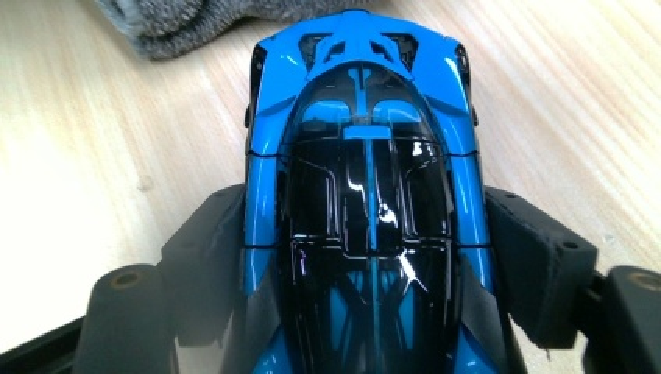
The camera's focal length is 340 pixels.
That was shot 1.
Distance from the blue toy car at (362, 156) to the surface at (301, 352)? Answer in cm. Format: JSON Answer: {"result_cm": 4.2}
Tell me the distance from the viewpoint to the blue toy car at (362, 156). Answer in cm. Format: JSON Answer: {"result_cm": 7.4}
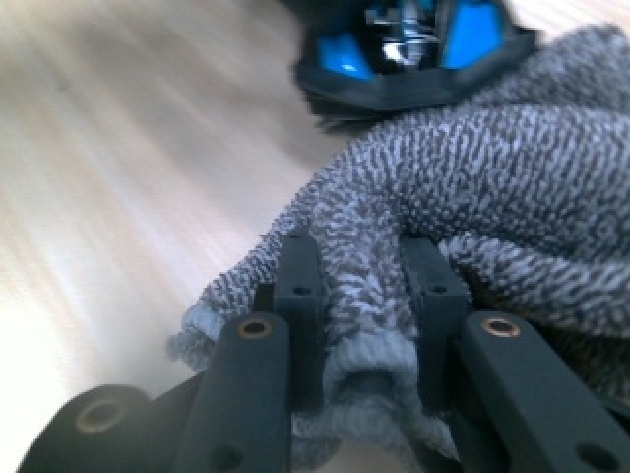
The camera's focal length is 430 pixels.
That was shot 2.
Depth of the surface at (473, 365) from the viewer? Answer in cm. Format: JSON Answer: {"result_cm": 6.4}
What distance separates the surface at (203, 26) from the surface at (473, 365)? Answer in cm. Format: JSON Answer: {"result_cm": 17.8}
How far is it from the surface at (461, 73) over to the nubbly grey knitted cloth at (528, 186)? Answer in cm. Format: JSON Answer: {"result_cm": 3.3}
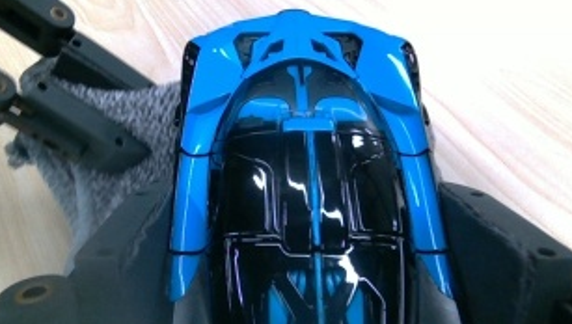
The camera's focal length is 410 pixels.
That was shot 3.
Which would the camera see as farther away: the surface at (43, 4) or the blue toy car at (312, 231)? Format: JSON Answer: {"result": "surface at (43, 4)"}
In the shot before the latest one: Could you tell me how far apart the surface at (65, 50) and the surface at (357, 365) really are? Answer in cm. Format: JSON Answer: {"result_cm": 20.0}
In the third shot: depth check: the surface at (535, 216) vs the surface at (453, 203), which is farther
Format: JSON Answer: {"result": "surface at (535, 216)"}
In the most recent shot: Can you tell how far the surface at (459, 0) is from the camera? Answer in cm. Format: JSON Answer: {"result_cm": 29.2}
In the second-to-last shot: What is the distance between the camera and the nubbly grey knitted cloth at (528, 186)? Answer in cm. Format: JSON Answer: {"result_cm": 8.3}
